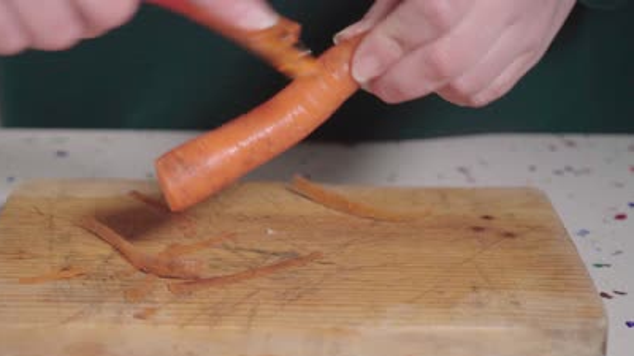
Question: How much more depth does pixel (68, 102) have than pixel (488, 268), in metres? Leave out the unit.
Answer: 0.271

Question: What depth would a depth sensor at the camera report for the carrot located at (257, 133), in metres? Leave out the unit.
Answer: 0.946

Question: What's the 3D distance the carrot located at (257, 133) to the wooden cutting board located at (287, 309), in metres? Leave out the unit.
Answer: 0.106

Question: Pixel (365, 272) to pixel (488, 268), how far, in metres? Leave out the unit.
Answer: 0.067

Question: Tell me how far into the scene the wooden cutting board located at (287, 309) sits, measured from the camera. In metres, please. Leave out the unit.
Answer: 0.893

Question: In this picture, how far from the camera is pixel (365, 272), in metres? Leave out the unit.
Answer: 0.930

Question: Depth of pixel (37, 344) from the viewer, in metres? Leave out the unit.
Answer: 0.879

